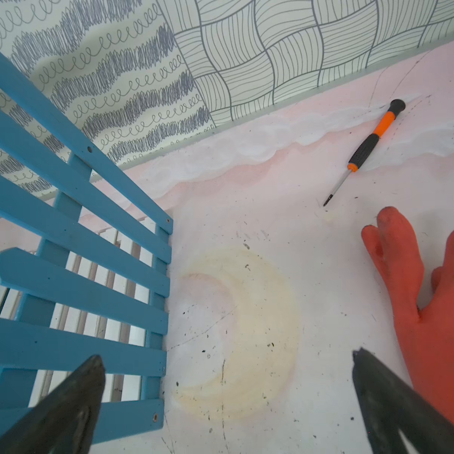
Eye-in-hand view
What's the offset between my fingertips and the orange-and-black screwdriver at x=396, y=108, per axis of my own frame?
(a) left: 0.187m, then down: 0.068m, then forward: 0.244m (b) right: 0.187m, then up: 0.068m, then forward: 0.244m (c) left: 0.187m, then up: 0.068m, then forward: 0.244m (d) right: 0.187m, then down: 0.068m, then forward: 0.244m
b
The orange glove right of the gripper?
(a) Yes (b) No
a
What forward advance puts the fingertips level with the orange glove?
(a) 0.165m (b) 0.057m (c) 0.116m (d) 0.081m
b
